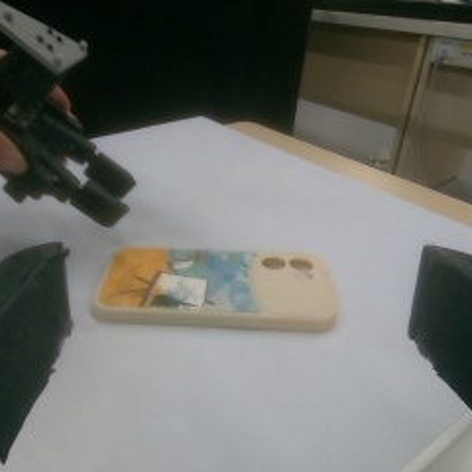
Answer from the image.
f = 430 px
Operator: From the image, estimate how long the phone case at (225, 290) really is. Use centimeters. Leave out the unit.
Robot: 17.1
